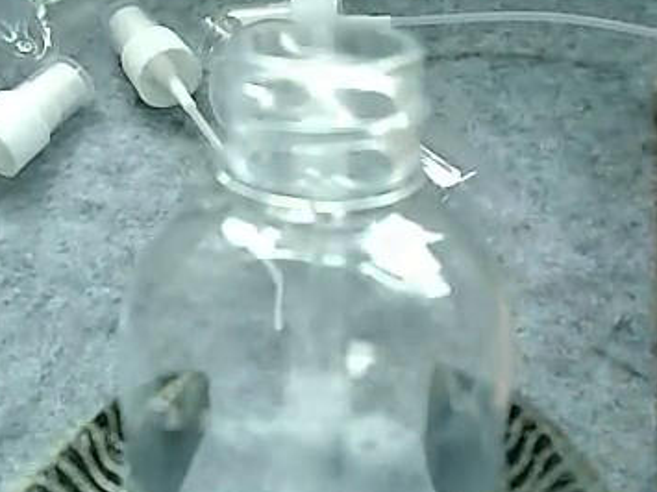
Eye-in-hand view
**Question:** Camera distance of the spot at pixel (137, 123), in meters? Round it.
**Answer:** 0.28 meters.

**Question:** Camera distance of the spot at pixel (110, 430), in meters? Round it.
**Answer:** 0.11 meters.

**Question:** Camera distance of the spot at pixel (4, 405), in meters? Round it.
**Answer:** 0.22 meters.

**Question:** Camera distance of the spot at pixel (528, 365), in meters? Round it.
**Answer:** 0.22 meters.

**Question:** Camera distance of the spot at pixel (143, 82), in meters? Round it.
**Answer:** 0.28 meters.

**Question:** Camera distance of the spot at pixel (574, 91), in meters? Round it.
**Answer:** 0.28 meters.

